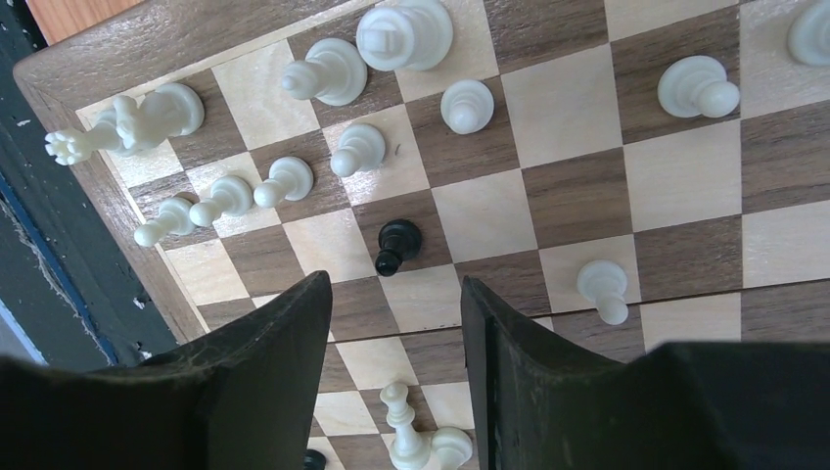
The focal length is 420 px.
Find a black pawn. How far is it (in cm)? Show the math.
Location: (398, 237)
Endpoints: (380, 246), (418, 251)
Size in pixels = √((418 − 380)² + (251 − 246)²) = 38 px
True size ≈ 1.4 cm
Depth = focal length × true size ÷ size in pixels = 420 × 1.4 ÷ 38 = 15.5 cm
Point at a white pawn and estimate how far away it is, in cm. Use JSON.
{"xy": [696, 92], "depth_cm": 10.1}
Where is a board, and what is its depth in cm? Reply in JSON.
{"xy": [592, 178], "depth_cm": 13.2}
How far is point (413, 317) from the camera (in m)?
0.170
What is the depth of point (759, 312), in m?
0.140
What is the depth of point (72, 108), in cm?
15.9
